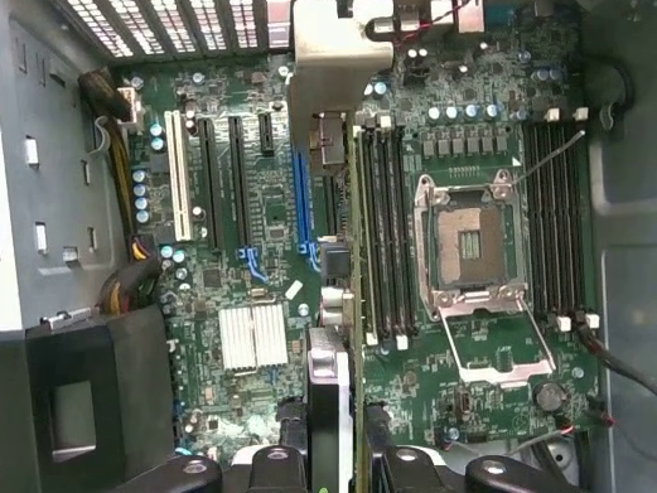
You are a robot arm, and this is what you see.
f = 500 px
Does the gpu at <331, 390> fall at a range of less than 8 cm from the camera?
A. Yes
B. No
B.

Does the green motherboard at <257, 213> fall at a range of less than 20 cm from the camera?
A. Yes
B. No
B.

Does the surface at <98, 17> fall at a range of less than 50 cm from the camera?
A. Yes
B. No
A.

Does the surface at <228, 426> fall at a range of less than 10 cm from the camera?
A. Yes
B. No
B.

